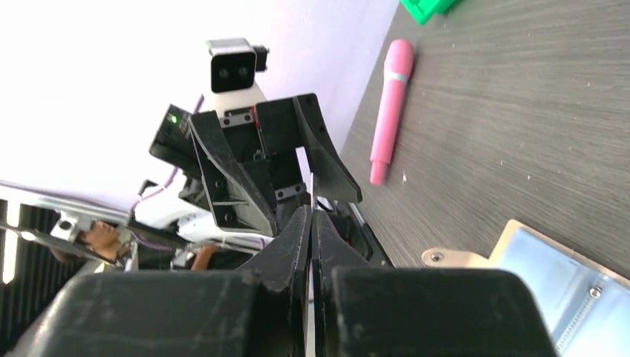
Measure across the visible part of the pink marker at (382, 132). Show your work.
Actual span ≈ 23.3 cm
Opposite edges: (371, 183), (404, 40)
Apparent span = √((404 - 371)² + (183 - 40)²) = 147 px
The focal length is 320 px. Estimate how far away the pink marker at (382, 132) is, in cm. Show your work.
Distance = focal length · actual span / apparent span = 320 · 23.3 / 147 = 50.7 cm
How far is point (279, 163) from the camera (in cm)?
31.4
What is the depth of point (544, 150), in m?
0.26
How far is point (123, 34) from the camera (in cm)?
64.8
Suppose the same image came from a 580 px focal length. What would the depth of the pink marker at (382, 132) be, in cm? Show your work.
Distance = focal length · actual span / apparent span = 580 · 23.3 / 147 = 91.9 cm
